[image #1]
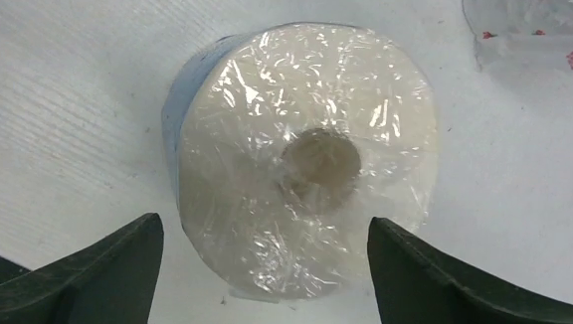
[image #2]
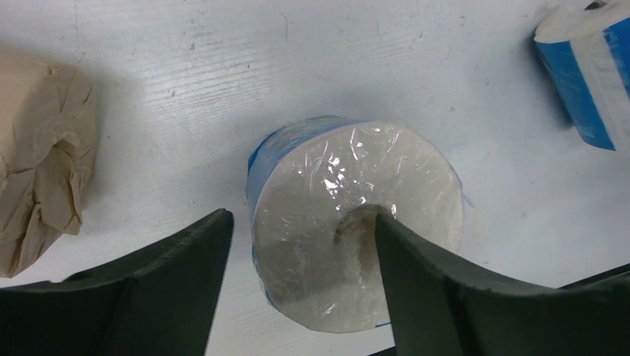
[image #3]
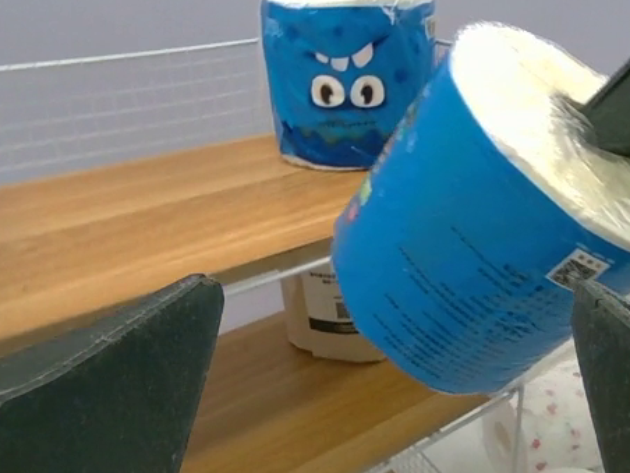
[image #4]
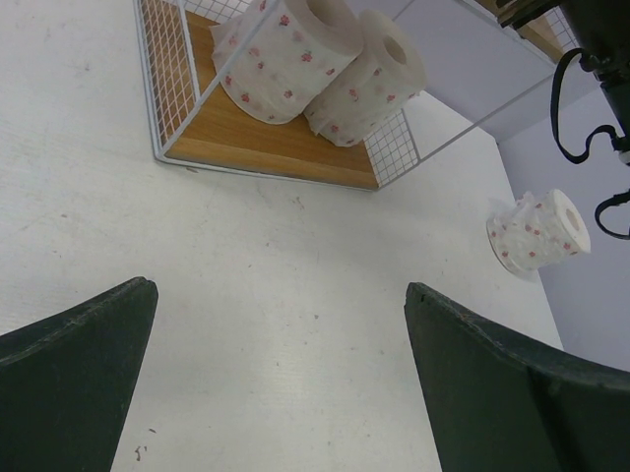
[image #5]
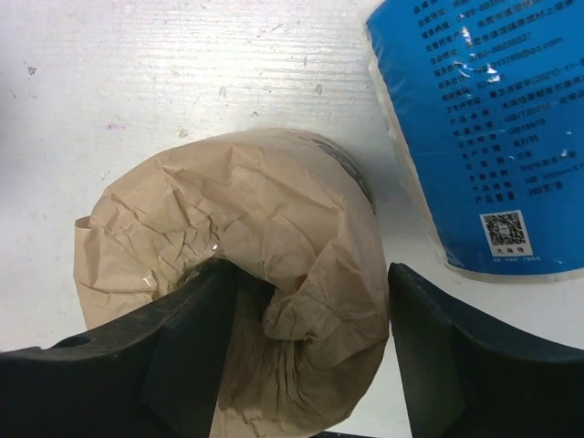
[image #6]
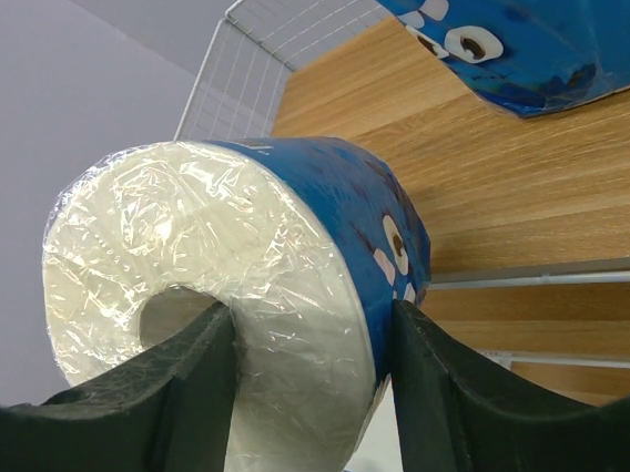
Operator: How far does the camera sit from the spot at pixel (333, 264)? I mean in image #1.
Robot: About 175 mm.
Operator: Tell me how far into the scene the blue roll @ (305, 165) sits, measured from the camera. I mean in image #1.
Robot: About 161 mm.
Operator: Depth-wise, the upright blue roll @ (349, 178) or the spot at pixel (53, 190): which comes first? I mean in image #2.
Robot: The upright blue roll @ (349, 178).
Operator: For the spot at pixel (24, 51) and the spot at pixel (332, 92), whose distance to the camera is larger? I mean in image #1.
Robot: The spot at pixel (24, 51).
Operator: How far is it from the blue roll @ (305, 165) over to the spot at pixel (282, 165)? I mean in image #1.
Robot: About 9 mm.
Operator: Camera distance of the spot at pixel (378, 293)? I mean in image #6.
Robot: About 128 mm.
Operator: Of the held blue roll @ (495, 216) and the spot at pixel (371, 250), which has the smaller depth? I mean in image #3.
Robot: The held blue roll @ (495, 216).
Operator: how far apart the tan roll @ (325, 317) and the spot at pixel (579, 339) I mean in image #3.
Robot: About 323 mm.
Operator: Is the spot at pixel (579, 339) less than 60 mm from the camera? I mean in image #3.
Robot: No.
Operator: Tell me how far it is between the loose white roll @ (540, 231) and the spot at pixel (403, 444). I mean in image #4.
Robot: About 429 mm.
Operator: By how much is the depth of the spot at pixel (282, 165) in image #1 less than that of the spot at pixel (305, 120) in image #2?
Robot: 77 mm.
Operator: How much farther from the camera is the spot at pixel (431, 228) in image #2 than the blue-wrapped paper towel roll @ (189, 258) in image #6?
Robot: 30 mm.
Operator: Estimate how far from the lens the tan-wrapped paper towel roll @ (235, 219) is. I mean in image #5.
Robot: About 114 mm.
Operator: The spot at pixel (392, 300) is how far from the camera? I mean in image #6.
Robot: About 134 mm.
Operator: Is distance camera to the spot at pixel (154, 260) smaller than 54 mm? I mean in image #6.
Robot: No.
